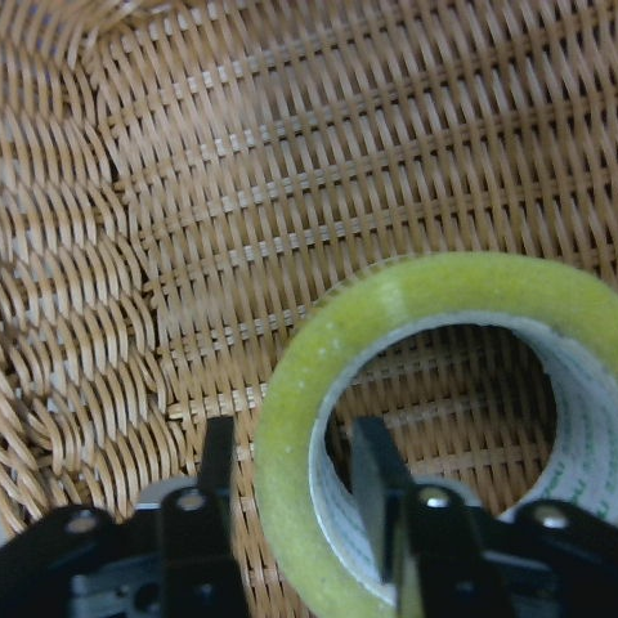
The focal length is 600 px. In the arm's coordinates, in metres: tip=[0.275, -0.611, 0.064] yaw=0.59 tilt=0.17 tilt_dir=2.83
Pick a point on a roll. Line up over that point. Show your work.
Roll: at (594, 344)
Going straight down, the gripper lands at: (298, 447)
Offset right in the image ≈ 0.075 m
Offset up in the image ≈ 0.029 m
Image right, in the arm's axes = (cos(yaw), sin(yaw)) = (cos(0.59), sin(0.59)) = (0.831, 0.556)
Image up, in the arm's axes = (-sin(yaw), cos(yaw)) = (-0.556, 0.831)
Move = offset right × image right + offset up × image up = 0.075 × (0.831, 0.556) + 0.029 × (-0.556, 0.831) = (0.046, 0.066) m
New position = tip + move = (0.275, -0.611) + (0.046, 0.066) = (0.321, -0.545) m
Length of the move = √(0.046² + 0.066²) = 0.080 m
Lined up before the move (within 0.02 m)? 0.080 ≥ 0.02, so no
